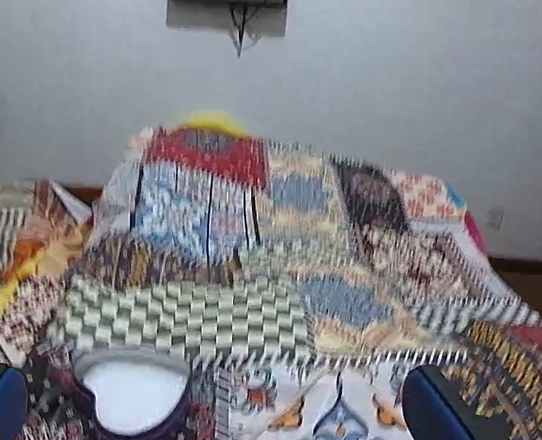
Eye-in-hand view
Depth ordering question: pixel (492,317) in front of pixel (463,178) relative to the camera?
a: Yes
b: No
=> a: Yes
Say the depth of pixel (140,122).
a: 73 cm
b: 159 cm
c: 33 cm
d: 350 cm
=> b: 159 cm
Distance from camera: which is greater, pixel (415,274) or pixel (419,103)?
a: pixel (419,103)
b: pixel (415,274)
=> a: pixel (419,103)
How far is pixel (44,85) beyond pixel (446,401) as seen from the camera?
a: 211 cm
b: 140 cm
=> b: 140 cm
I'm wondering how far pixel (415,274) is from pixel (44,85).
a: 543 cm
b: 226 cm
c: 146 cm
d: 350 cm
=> c: 146 cm
